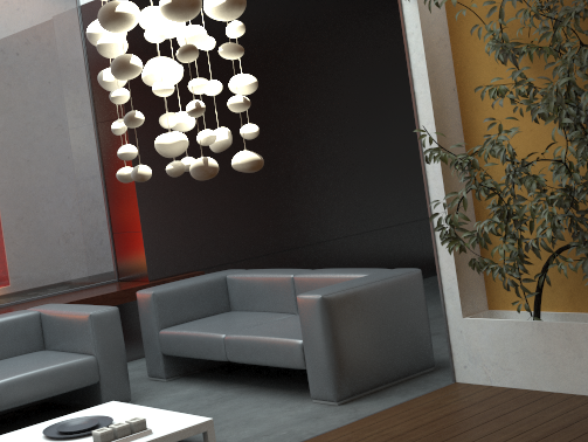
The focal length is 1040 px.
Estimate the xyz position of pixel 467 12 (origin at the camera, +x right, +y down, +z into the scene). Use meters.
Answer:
(1.03, -1.24, 6.19)

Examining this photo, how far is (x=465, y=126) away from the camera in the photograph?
633 cm

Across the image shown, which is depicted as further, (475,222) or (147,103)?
(147,103)

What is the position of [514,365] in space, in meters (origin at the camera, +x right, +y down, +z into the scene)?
(1.24, 0.81, 6.04)

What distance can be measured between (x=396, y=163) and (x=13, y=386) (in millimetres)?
5435

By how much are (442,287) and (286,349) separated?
1.01 meters

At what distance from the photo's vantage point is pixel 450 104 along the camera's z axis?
629 cm

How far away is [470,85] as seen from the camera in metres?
6.26

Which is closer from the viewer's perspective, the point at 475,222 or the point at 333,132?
the point at 475,222

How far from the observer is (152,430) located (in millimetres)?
5569

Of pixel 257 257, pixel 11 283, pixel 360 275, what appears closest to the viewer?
pixel 360 275

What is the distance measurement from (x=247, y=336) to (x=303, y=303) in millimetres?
633

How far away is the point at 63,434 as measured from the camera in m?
5.71

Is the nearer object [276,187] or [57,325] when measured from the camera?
[57,325]

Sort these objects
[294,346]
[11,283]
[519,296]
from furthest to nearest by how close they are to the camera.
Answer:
[11,283]
[294,346]
[519,296]

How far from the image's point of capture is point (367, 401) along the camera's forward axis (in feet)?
20.4

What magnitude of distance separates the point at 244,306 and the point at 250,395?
1.13 m

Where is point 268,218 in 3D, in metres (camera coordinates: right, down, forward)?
(-0.24, -0.03, 9.50)

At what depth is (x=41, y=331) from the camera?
7.23 m

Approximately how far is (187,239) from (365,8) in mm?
3269

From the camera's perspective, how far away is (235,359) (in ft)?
22.4

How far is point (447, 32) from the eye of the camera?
6.30 m

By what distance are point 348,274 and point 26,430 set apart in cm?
231
